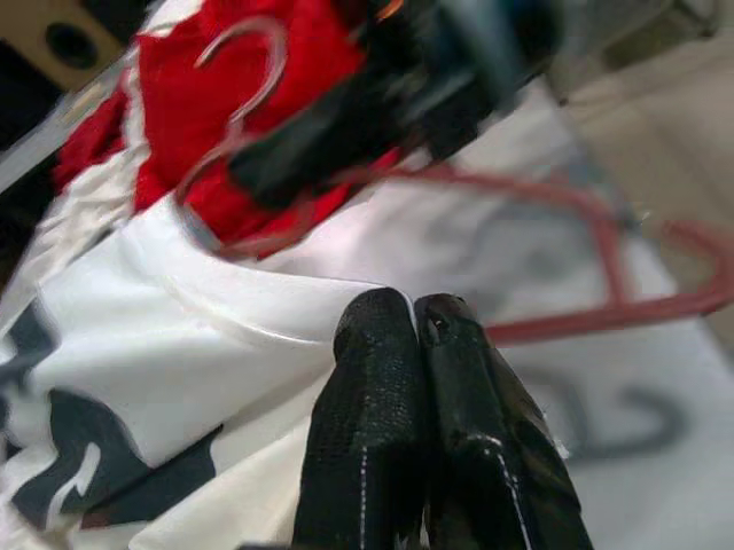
1. the camera and the spot at (666, 364) more than 320 millimeters apart?
(A) No
(B) Yes
(A)
2. Which is the more faraway one, the spot at (479, 72) or the spot at (371, 142)?
(A) the spot at (479, 72)
(B) the spot at (371, 142)
(B)
3. Which has more distance from the camera: the spot at (189, 128) or the spot at (382, 209)?
(A) the spot at (189, 128)
(B) the spot at (382, 209)
(A)
4. At what distance from the camera does the spot at (600, 425) appear?
(A) 1575 millimeters
(B) 187 millimeters
(C) 774 millimeters
(D) 380 millimeters
(B)
5. Between the spot at (692, 152) and the spot at (666, 364), what's the distance?
(A) 957 millimeters
(B) 662 millimeters
(C) 1384 millimeters
(D) 2002 millimeters
(A)
